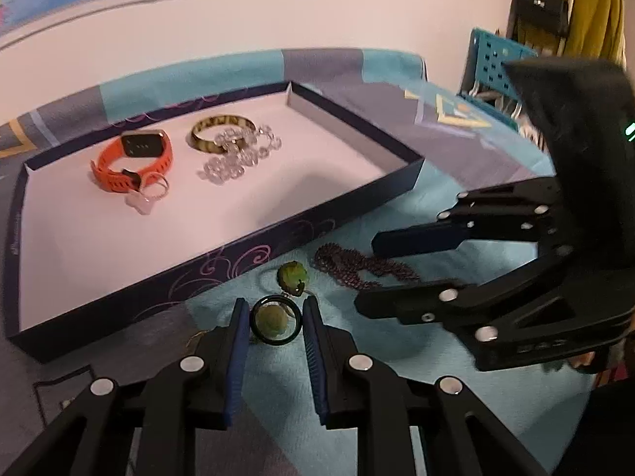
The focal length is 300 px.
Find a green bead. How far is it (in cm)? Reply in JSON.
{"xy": [292, 278], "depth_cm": 16.1}
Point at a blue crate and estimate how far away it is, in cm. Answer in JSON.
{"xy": [496, 62], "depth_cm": 57.4}
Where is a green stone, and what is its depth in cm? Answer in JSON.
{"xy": [275, 321], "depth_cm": 14.0}
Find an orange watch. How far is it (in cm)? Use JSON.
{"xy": [135, 160], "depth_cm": 24.1}
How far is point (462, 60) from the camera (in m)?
0.641
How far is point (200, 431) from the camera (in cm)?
10.8
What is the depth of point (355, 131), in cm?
26.4
